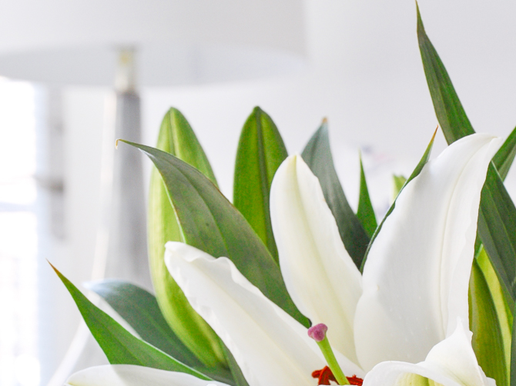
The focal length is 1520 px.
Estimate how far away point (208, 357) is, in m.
0.672
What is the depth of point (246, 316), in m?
0.603
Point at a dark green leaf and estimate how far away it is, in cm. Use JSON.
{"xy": [507, 236], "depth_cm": 61.7}
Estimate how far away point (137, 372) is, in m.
0.608
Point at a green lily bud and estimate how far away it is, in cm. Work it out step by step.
Location: (172, 231)
Edge pixels: (166, 113), (199, 360)
Size in pixels = sqrt((199 - 166)^2 + (360 - 113)^2) = 249 px
Real size: about 10.9 cm
Depth = focal length * real size / size in pixels = 1520 * 10.9 / 249 = 66.5 cm
